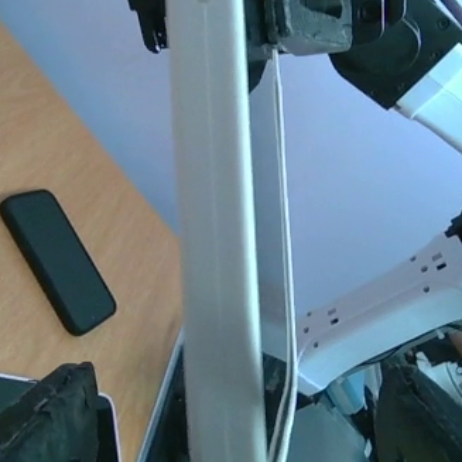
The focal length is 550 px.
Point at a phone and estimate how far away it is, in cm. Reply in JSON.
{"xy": [34, 218], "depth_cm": 54.1}
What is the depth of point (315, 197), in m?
0.804
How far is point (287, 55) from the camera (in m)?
0.714
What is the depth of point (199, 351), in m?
0.084
